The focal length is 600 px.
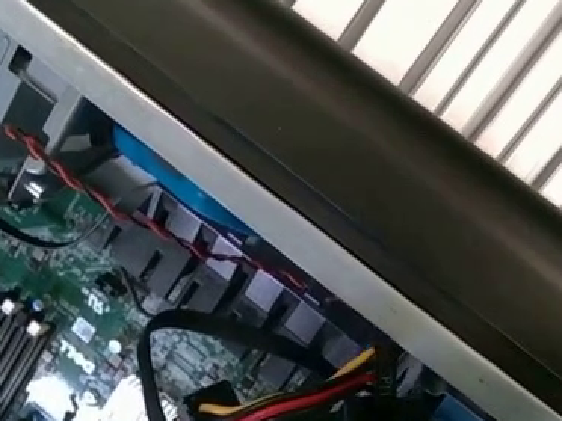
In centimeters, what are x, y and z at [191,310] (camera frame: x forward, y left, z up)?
(25.4, 3.8, -4.2)

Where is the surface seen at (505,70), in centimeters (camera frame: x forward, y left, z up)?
(29.1, -11.2, 7.0)

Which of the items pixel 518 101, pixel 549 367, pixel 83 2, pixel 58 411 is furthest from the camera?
pixel 58 411

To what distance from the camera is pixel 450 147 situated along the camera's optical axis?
142 mm

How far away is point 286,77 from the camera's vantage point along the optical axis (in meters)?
0.148

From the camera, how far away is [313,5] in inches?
12.44

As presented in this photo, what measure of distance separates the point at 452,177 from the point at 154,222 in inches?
5.71

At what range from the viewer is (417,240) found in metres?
0.141

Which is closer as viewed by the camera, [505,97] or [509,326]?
[509,326]

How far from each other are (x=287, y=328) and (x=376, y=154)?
0.374 feet

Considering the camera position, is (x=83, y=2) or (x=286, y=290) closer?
(x=83, y=2)

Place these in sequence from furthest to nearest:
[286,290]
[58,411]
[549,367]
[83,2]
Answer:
[58,411], [286,290], [83,2], [549,367]

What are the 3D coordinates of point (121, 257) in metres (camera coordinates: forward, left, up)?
(0.259, 0.067, -0.020)

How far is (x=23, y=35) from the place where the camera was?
0.170 metres

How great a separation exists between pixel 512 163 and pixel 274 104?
188 mm

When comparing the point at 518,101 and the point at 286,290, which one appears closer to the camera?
the point at 286,290

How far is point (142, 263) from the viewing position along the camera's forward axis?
0.841 feet

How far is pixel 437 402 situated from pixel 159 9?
12.7 cm

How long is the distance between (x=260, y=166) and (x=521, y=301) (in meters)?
0.072

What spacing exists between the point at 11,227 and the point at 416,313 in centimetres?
28.3

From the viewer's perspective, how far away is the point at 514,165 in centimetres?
29.4

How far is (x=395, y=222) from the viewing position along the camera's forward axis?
142mm

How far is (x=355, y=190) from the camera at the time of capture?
14.4 centimetres
